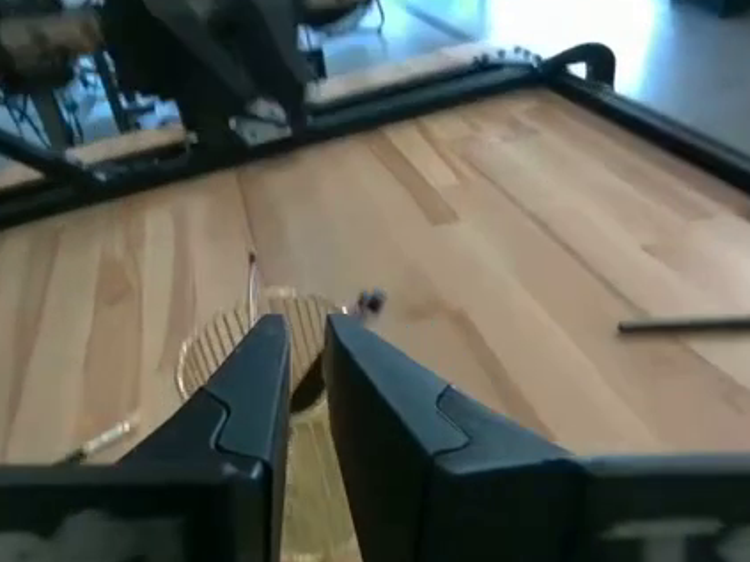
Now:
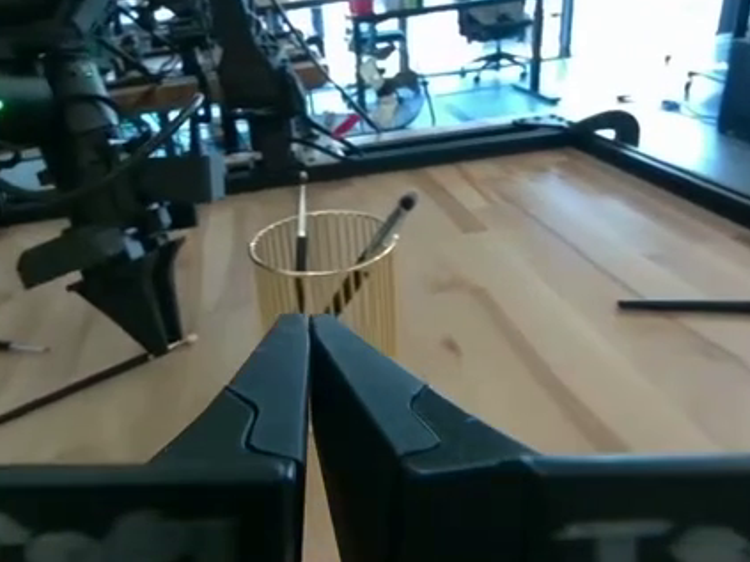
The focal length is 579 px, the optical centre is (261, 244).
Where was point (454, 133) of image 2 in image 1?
[411, 81]
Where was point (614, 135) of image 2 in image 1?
[587, 72]
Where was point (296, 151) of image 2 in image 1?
[236, 128]
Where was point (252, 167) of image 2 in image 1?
[188, 150]
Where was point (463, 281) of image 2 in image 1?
[440, 302]
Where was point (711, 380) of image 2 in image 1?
[740, 441]
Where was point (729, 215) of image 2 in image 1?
[729, 180]
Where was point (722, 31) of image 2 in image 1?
out of view
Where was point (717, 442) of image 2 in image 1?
out of view
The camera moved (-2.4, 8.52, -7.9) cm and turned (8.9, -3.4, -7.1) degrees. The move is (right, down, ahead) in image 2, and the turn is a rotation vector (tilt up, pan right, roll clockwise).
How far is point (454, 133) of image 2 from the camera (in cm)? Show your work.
In image 1: (411, 81)
Lens distortion: small
Without the rotation = (411, 81) rotated by (-8.9, 3.4, 7.1) degrees = (457, 194)
Parallax in y = 194 - 133 = 61 px
Pixels from centre = 194 - 244 = -50 px
Depth = (focal length · move down - pixels from centre · move ahead) / parallax = (579 · 8.52 - (-50) · (-7.9)) / 61 = (4933.08 - 395) / 61 = 4538.08 / 61 = 74.4 cm
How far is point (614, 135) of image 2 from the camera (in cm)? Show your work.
In image 1: (587, 72)
Lens distortion: small
Without the rotation = (587, 72) rotated by (-8.9, 3.4, 7.1) degrees = (637, 205)
Parallax in y = 205 - 135 = 70 px
Pixels from centre = 205 - 244 = -39 px
Depth = (focal length · move down - pixels from centre · move ahead) / parallax = (579 · 8.52 - (-39) · (-7.9)) / 70 = (4933.08 - 308.1) / 70 = 4624.98 / 70 = 66.1 cm
